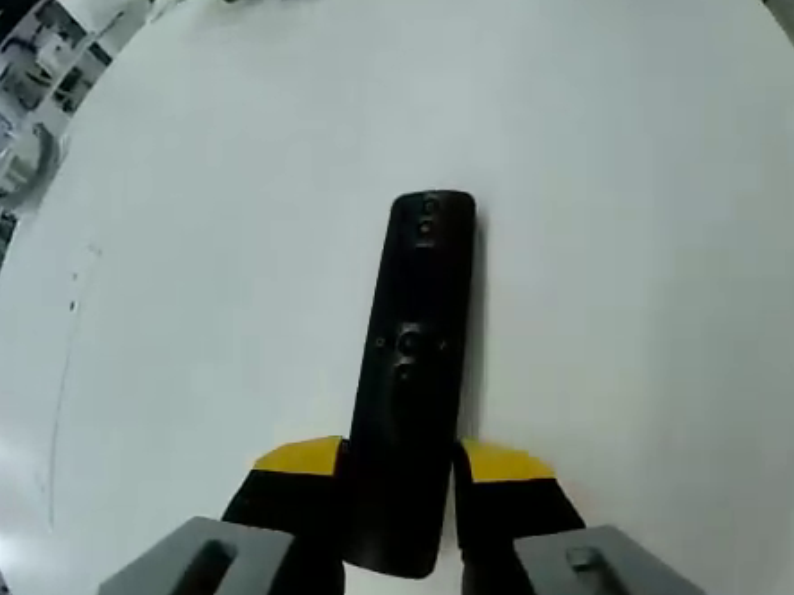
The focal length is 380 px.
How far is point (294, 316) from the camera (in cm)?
17.5
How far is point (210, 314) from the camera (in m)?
0.192
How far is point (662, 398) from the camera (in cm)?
11.2
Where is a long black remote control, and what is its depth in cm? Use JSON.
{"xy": [404, 431], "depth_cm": 10.9}
